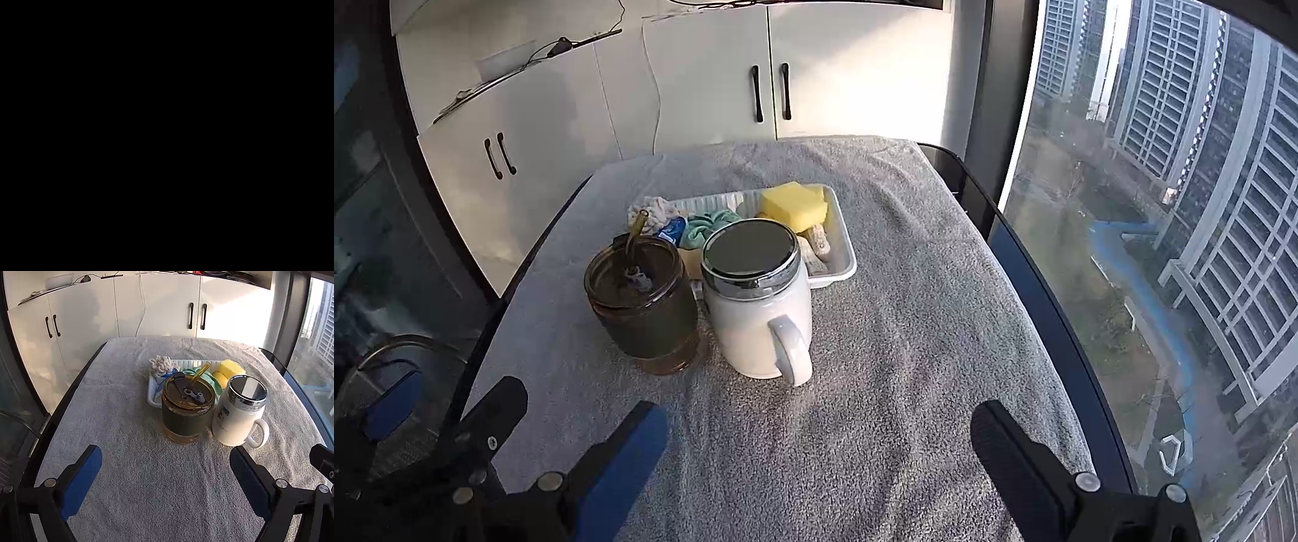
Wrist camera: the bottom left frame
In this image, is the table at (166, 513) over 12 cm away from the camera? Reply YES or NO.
YES.
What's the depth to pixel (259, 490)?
7.2 cm.
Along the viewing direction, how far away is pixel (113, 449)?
30.8 cm.
